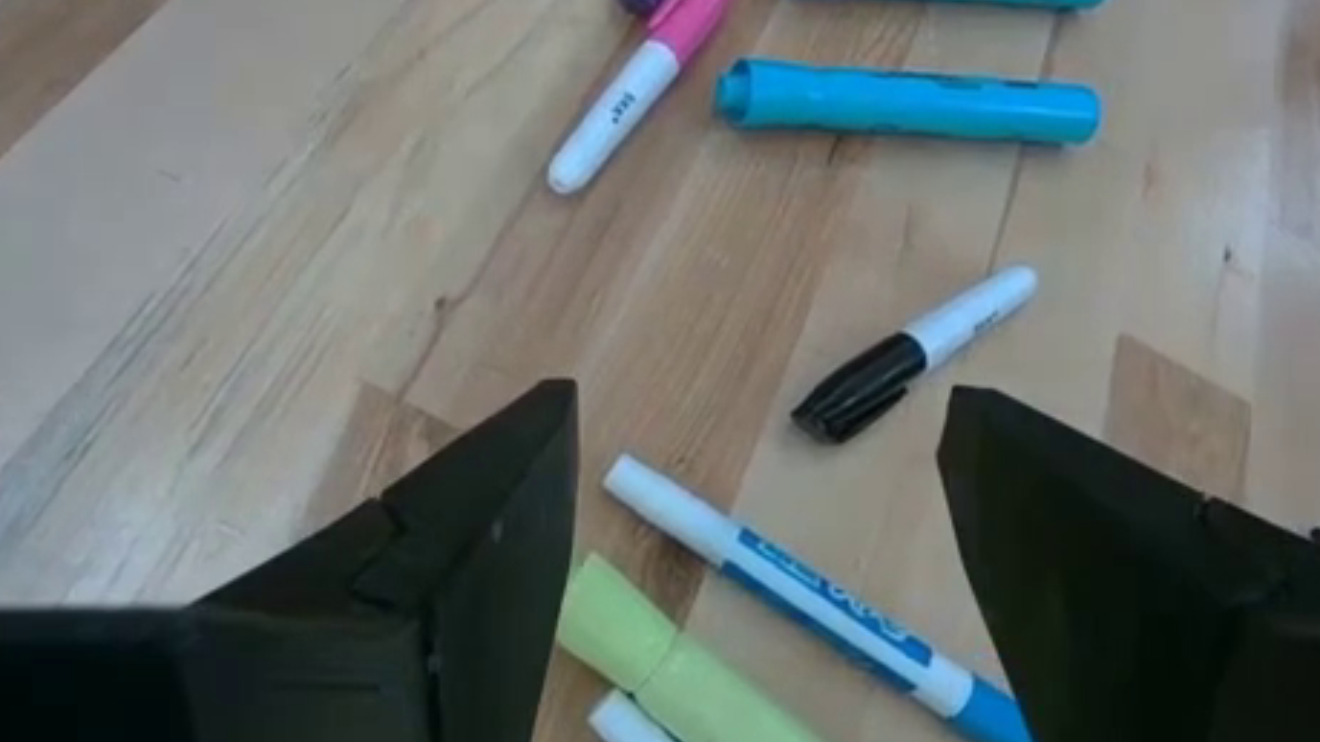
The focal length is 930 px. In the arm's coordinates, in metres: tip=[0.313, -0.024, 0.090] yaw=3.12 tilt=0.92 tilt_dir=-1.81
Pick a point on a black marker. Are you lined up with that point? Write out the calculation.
Black marker: at (913, 349)
Going straight down, the gripper lands at: (615, 585)
Error right in the picture ≈ 0.073 m
Error up in the picture ≈ 0.061 m
Picture right, in the arm's axes = (cos(yaw), sin(yaw)) = (cos(3.12), sin(3.12)) = (-1.000, 0.022)
Picture up, in the arm's axes = (-sin(yaw), cos(yaw)) = (-0.022, -1.000)
Move = error right × picture right + error up × picture up = 0.073 × (-1.000, 0.022) + 0.061 × (-0.022, -1.000) = (-0.074, -0.059) m
Goal = tip + move = (0.313, -0.024) + (-0.074, -0.059) = (0.239, -0.083) m
Distance to move = √((-0.074)² + (-0.059)²) = 0.095 m
Lined up (within 0.02 m)? 0.095 ≥ 0.02, so no
